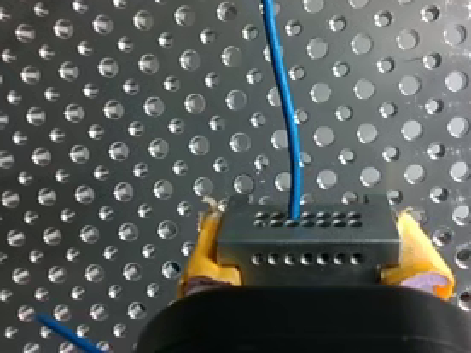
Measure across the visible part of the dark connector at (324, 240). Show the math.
True size ≈ 4.1 cm
Edges: (217, 245), (398, 238)
Size in pixels = √((398 - 217)² + (245 - 238)²) = 181 px
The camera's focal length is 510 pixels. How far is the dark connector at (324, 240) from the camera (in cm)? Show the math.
Distance = focal length × true size / size in pixels = 510 × 4.1 / 181 = 11.6 cm
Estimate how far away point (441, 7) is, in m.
0.225
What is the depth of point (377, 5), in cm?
22.8
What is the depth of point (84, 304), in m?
0.262
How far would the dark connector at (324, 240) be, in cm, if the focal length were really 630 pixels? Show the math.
Distance = focal length × true size / size in pixels = 630 × 4.1 / 181 = 14.3 cm
